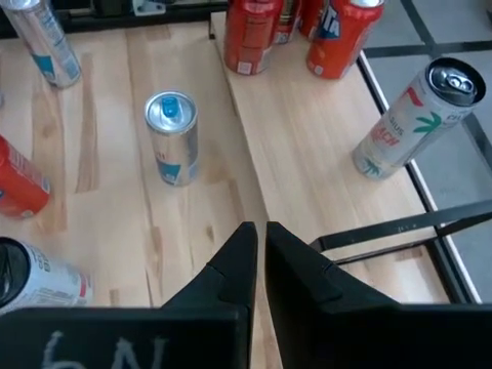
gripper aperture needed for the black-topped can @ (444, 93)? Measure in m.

around 0.054 m

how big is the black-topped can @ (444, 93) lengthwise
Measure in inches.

around 6.1 in

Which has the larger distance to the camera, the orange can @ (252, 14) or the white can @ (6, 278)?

the orange can

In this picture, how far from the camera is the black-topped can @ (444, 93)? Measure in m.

around 0.286 m

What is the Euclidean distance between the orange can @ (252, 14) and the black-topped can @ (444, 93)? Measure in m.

around 0.213 m

